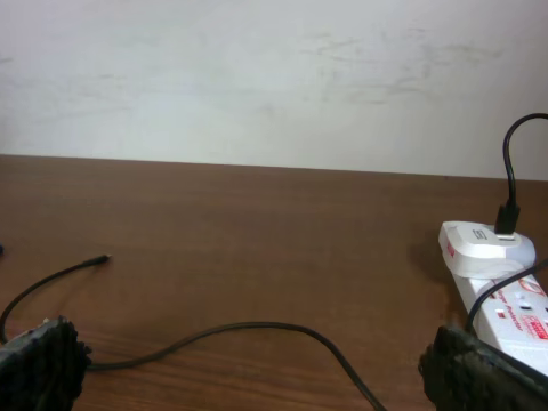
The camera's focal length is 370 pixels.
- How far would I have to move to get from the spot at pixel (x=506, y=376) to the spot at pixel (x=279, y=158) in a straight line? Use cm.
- 57.3 cm
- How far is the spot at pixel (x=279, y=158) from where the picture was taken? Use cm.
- 62.9 cm
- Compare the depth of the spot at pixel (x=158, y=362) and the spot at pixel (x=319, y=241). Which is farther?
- the spot at pixel (x=319, y=241)
